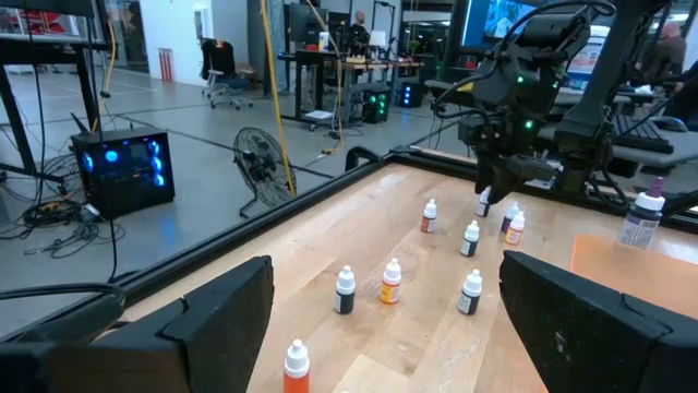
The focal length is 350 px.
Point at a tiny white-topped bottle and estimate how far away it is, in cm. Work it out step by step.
Position in the image: (471, 236)
Endpoints: (466, 256), (474, 221)
Size in the image = √((474 - 466)² + (256 - 221)²) = 36 px
Physical size ≈ 4.8 cm
Depth = focal length × physical size / size in the image = 350 × 4.8 / 36 = 46.7 cm
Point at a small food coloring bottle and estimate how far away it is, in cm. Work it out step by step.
Position in the image: (394, 271)
Endpoints: (388, 303), (393, 257)
Size in the image = √((393 - 388)² + (303 - 257)²) = 46 px
Physical size ≈ 4.8 cm
Depth = focal length × physical size / size in the image = 350 × 4.8 / 46 = 36.5 cm
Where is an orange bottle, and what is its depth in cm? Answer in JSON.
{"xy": [297, 365], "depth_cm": 25.3}
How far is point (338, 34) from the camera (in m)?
3.481
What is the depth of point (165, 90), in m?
5.036
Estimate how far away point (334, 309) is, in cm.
36.0
